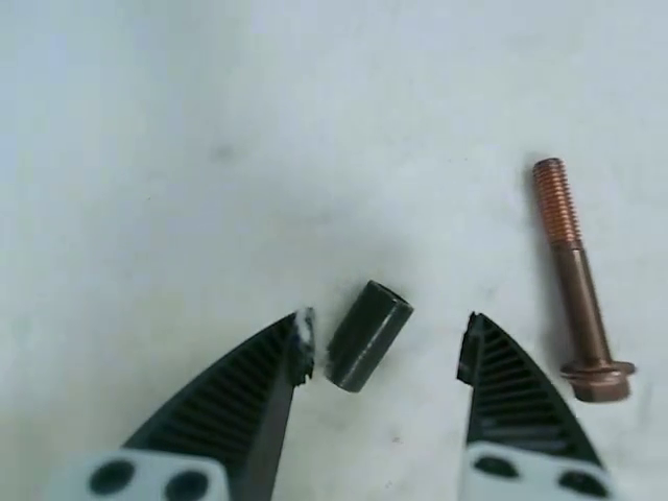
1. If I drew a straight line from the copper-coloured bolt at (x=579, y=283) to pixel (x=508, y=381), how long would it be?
7 centimeters
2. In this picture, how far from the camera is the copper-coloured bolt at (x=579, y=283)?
16 centimeters
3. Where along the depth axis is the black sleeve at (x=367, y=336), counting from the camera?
16 centimeters
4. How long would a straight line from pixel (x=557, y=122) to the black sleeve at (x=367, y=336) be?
10 centimeters
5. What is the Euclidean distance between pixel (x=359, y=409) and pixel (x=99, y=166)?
14 centimeters
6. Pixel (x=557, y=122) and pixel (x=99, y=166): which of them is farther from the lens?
pixel (x=99, y=166)
